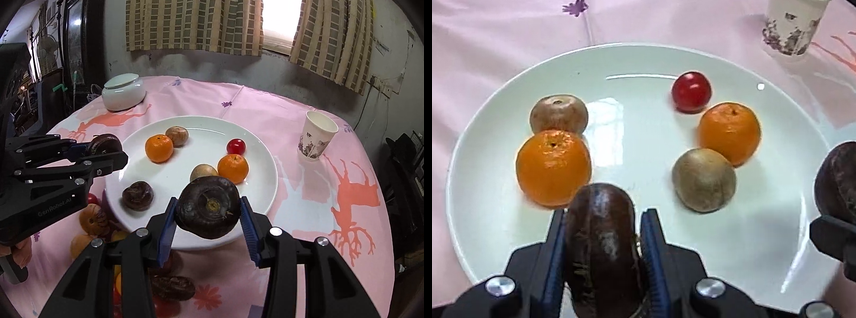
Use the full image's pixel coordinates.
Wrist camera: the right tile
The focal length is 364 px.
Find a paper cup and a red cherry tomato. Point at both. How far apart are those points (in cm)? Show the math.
Paper cup: pixel (796, 11), depth ≈ 30.2 cm
Red cherry tomato: pixel (691, 92), depth ≈ 27.3 cm
Difference across the image ≈ 14.5 cm
Depth difference = 30.2 - 27.3 = 2.9 cm
Total distance = sqrt(difference across the image^2 + depth difference^2) = sqrt(14.5^2 + 2.9^2) = 14.8 cm
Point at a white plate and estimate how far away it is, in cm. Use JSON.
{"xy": [645, 64], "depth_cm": 30.3}
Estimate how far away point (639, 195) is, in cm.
23.0
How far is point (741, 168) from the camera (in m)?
0.24
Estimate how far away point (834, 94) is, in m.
0.31
